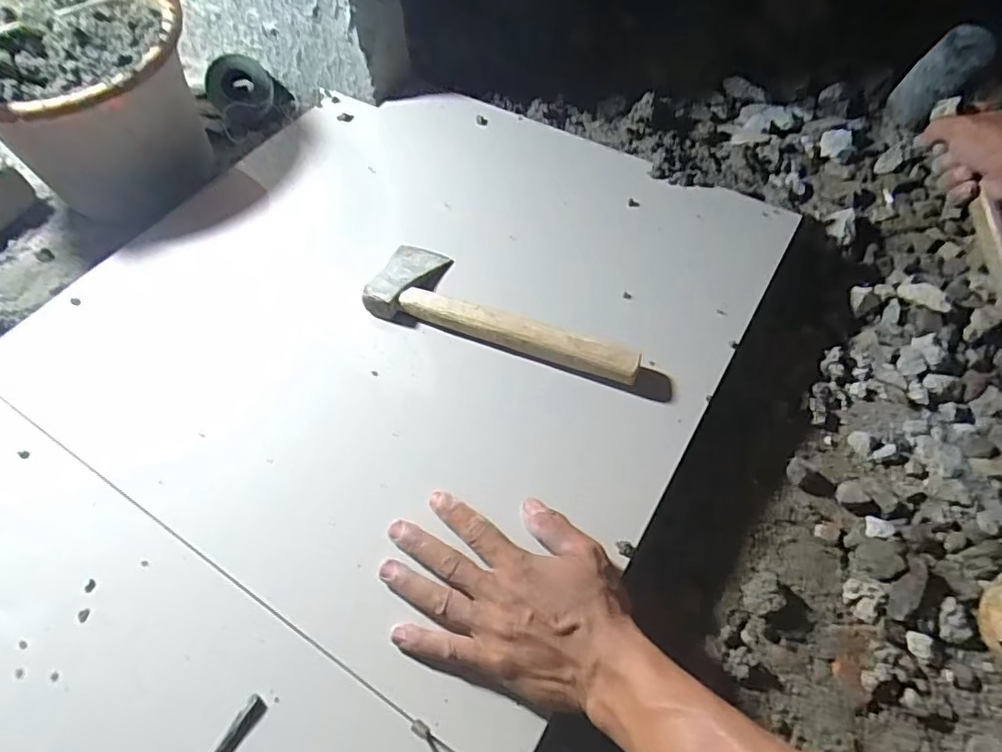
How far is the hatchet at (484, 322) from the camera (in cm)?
55.5
